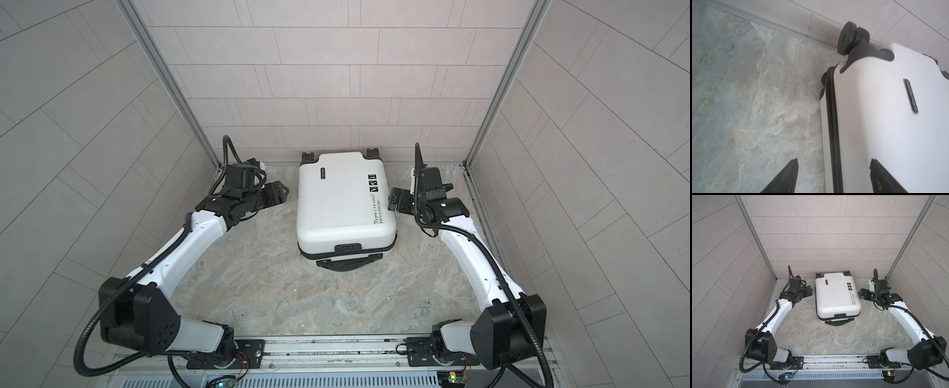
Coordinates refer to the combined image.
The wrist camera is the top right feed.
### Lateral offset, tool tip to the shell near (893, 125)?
right 8.2 centimetres

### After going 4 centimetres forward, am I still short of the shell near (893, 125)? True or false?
true

